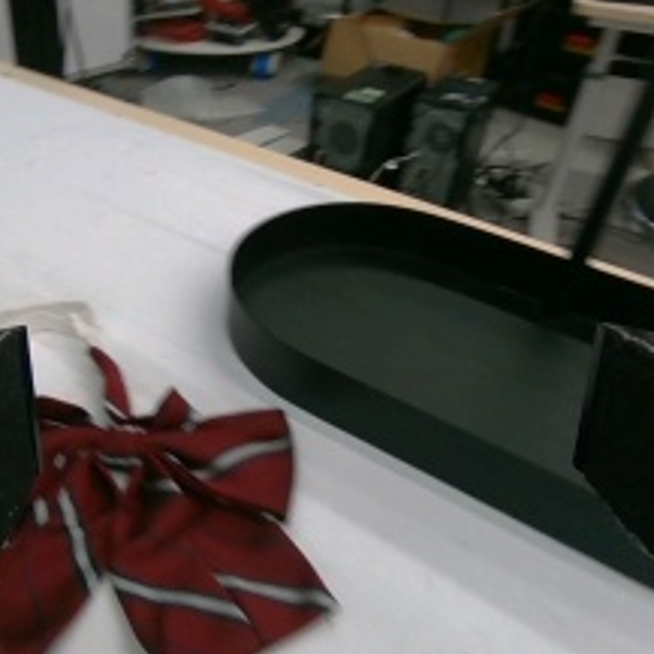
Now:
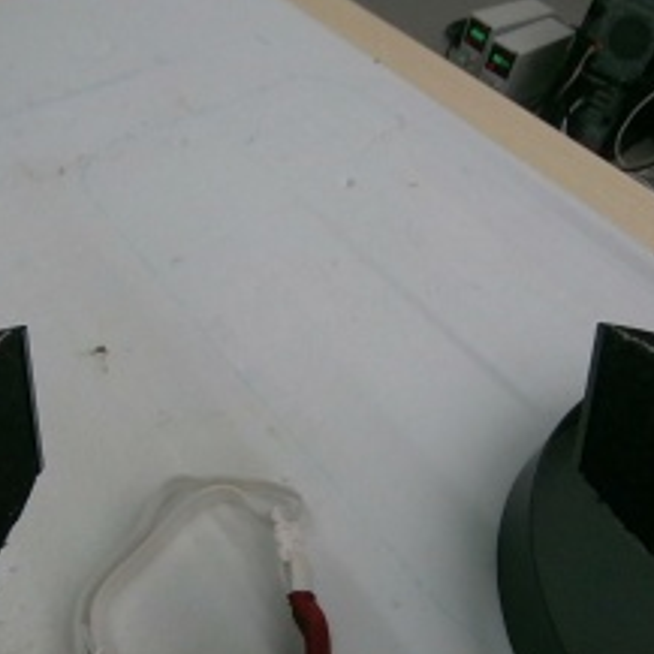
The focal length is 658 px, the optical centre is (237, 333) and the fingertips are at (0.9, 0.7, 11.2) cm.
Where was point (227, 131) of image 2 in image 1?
[11, 160]
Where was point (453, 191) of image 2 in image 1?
[179, 171]
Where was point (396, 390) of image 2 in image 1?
[151, 265]
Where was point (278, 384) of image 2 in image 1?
[69, 272]
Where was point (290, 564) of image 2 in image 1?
[86, 338]
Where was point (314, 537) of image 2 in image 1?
[102, 332]
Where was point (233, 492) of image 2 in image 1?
[43, 315]
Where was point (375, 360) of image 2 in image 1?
[135, 253]
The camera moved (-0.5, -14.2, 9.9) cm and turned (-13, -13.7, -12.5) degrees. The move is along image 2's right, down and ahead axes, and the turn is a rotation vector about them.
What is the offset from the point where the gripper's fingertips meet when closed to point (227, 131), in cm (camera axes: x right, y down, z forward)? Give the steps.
Same point in image 1: (11, 160)
Lens distortion: small
Without the rotation = (11, 160) rotated by (13, 13.7, 12.5) degrees = (224, -31)
Disparity in y = -31 - 131 = -162 px
Pixels from centre = -31 - 333 = -364 px
Depth = (focal length * move down - pixels from centre * move ahead) / disparity = (658 * (-14.2) - (-364) * 9.9) / (-162) = (-9343.6 - (-3603.6)) / (-162) = -5740 / (-162) = 35.4 cm
Right of the camera = (x - centre x) * depth / focal length = (227 - 237) * 35.4 / 658 = -0.5 cm
Down from the camera = (y - centre y) * depth / focal length = (131 - 333) * 35.4 / 658 = -10.9 cm
From the fingertips = (right, down, depth) - fingertips = (-0.5, -10.9, 35.4) - (0.9, 0.7, 11.2) = (-1.4, -11.6, 24.2) cm
Between the fingers? no
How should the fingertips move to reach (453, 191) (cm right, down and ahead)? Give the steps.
Same point in image 1: (179, 171)
Lens distortion: small
Without the rotation = (179, 171) rotated by (13, 13.7, 12.5) degrees = (397, 5)
Disparity in y = 5 - 191 = -186 px
Pixels from centre = 5 - 333 = -328 px
Depth = (focal length * move down - pixels from centre * move ahead) / disparity = (658 * (-14.2) - (-328) * 9.9) / (-186) = (-9343.6 - (-3247.2)) / (-186) = -6096.4 / (-186) = 32.8 cm
Right of the camera = (x - centre x) * depth / focal length = (453 - 237) * 32.8 / 658 = 10.8 cm
Down from the camera = (y - centre y) * depth / focal length = (191 - 333) * 32.8 / 658 = -7.1 cm
From the fingertips = (right, down, depth) - fingertips = (10.8, -7.1, 32.8) - (0.9, 0.7, 11.2) = (9.9, -7.8, 21.6) cm
Between the fingers? no
